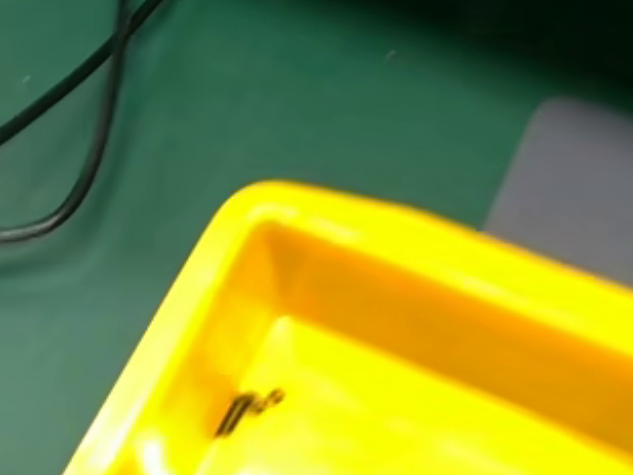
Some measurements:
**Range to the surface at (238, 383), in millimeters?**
190

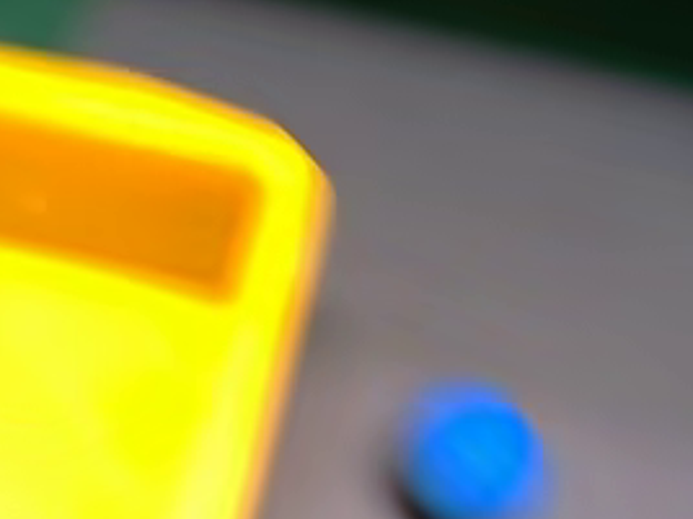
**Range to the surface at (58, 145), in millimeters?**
198

